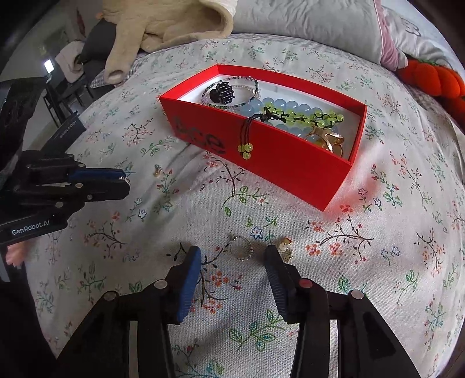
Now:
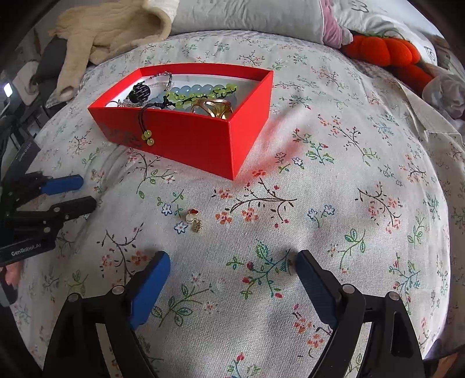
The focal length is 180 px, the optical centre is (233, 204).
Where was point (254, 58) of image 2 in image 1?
[323, 74]
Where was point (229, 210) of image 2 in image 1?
[319, 243]
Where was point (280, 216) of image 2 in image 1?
[360, 254]
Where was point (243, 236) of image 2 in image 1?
[328, 268]
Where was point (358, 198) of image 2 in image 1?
[416, 242]
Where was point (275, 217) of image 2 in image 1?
[356, 254]
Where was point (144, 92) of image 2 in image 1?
[229, 94]
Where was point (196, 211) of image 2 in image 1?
[290, 241]
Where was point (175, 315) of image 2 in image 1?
[257, 340]
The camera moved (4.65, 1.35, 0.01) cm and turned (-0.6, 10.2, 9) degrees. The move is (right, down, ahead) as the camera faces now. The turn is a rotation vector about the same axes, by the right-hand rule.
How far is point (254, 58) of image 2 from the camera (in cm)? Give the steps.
Match in image 1: (323, 74)
Lens distortion: too large to triangulate
Depth ≈ 27.4 cm
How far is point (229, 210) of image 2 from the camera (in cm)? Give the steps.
Match in image 1: (319, 243)
Lens distortion: too large to triangulate
Depth ≈ 12.5 cm
